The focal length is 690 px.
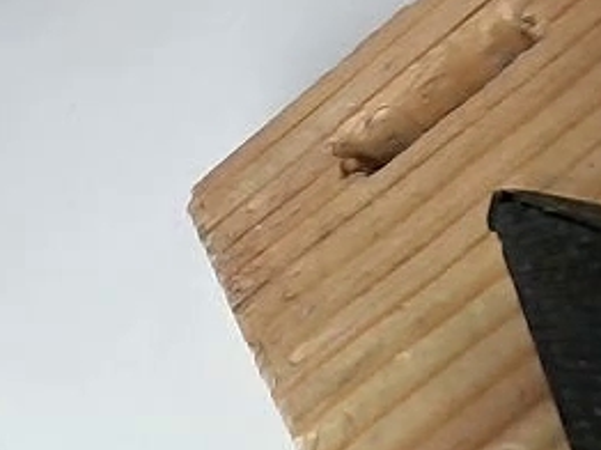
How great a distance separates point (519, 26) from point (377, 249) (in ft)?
0.157

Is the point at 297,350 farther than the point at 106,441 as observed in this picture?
No

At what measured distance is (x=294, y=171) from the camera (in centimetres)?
14.0

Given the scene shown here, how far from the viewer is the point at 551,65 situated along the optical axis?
12.3 centimetres

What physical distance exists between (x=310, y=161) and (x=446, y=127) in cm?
2.6

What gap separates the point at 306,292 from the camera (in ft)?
0.412

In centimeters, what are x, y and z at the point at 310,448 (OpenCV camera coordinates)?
(0.1, 3.4, 11.3)

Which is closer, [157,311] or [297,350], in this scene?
[297,350]

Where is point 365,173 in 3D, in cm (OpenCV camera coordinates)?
(1.2, -1.0, 13.3)

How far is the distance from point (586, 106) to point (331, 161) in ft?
0.139

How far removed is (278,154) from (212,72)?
88mm

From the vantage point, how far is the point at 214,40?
0.230 metres

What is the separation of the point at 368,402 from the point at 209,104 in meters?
0.124

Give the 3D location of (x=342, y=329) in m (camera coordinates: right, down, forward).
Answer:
(0.006, 0.017, 0.120)

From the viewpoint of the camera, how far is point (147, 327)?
0.176 m

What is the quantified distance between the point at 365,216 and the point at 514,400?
38 millimetres

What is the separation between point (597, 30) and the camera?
123 millimetres

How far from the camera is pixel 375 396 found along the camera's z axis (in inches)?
4.42

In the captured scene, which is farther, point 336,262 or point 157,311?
point 157,311

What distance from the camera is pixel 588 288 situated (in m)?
0.083

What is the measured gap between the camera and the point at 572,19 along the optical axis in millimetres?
125
